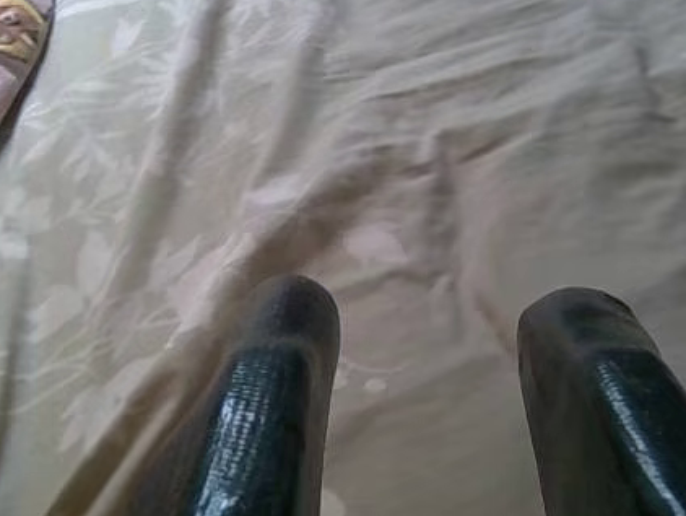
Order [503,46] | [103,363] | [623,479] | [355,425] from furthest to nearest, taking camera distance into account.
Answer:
1. [503,46]
2. [103,363]
3. [355,425]
4. [623,479]

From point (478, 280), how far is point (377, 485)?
0.379ft

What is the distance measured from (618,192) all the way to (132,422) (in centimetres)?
27.7

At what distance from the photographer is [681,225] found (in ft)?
1.06

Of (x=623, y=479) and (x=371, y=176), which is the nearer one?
(x=623, y=479)

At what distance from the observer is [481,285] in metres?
0.33

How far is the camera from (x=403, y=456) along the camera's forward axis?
11.49 inches

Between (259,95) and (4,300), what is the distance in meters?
0.20

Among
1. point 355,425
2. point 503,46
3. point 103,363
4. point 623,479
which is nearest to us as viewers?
point 623,479

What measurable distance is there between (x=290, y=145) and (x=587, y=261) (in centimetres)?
19.4

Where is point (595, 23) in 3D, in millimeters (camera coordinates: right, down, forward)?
(165, -153, 421)

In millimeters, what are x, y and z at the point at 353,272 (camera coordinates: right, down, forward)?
(6, 8, 351)

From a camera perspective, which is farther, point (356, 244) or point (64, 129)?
point (64, 129)

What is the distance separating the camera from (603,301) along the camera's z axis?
90mm

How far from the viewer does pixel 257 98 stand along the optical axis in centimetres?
44.7

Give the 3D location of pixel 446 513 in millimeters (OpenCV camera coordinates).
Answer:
(45, 111, 276)

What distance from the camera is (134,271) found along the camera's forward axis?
383 mm

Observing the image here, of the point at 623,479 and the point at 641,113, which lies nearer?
the point at 623,479

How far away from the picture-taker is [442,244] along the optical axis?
35.0cm

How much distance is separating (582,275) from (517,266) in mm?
33

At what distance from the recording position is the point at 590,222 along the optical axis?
33.7cm

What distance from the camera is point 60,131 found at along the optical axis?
1.540 ft

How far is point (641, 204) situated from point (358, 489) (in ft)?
0.68
